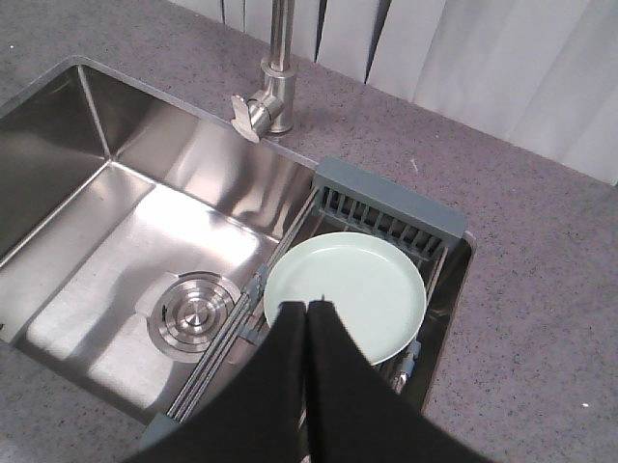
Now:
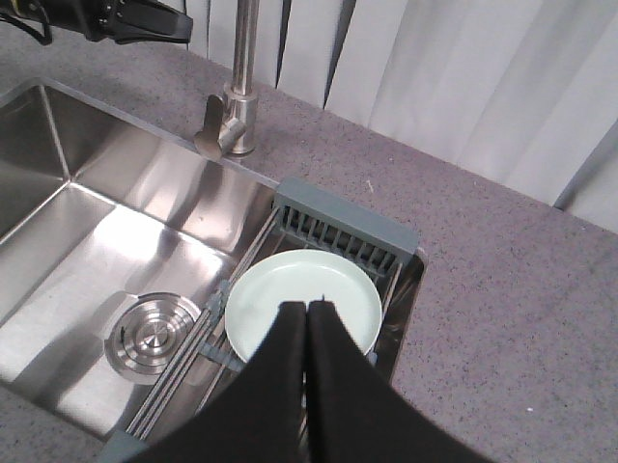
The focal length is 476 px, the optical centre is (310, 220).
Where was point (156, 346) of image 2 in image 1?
[197, 325]
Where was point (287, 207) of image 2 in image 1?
[326, 188]
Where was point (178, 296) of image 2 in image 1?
[218, 276]
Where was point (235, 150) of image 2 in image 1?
[273, 130]
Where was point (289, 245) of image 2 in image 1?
[328, 227]
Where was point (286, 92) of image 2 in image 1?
[325, 65]
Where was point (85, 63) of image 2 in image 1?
[122, 40]
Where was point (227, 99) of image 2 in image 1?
[264, 77]
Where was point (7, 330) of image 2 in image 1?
[54, 307]
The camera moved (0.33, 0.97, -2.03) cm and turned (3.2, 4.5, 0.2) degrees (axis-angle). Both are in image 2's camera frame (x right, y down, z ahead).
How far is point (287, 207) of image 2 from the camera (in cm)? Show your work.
Same point in image 1: (326, 188)
Lens distortion: small
Without the rotation = (326, 188) rotated by (-3.2, -4.5, -0.2) degrees = (289, 215)
Shift in y = 215 - 207 = 8 px, too small to triangulate
Depth ≈ 63.1 cm
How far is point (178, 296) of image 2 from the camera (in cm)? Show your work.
Same point in image 1: (218, 276)
Lens distortion: small
Without the rotation = (218, 276) rotated by (-3.2, -4.5, -0.2) degrees = (178, 305)
Shift in y = 305 - 296 = 9 px, too small to triangulate
Depth ≈ 72.0 cm
